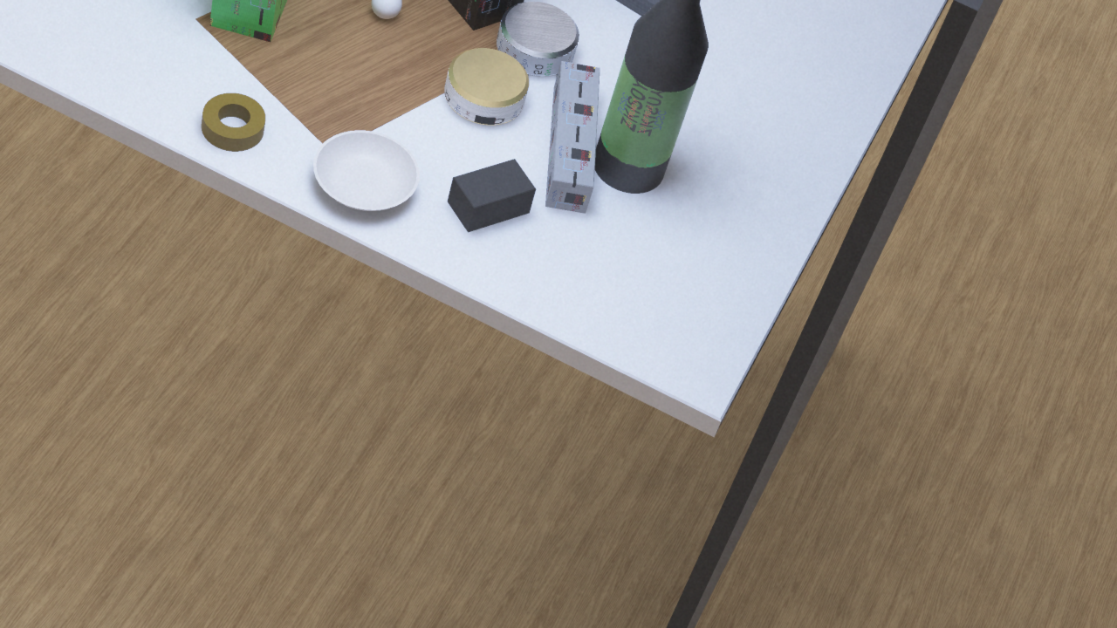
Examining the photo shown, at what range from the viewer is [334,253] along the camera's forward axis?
3.320 metres

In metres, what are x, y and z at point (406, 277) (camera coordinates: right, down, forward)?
(-0.149, -0.035, 2.148)

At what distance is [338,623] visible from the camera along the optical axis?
115.06 inches

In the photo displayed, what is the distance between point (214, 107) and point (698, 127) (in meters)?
0.513

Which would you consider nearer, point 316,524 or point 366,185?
point 366,185

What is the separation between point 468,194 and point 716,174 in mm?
291

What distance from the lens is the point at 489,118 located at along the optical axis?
2.259 meters

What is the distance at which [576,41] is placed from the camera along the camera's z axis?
2330 millimetres

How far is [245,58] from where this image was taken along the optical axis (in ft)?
7.428

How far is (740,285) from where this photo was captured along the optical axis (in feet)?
7.230

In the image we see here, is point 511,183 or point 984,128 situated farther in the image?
point 984,128

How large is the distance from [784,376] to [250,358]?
4.393ft

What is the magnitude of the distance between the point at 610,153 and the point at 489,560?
0.961 m

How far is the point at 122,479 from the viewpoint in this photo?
299.6cm

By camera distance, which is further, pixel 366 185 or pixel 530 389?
pixel 530 389

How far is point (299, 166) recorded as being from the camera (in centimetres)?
218.7

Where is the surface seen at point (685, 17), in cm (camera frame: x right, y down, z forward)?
(12.1, -28.3, 208.9)
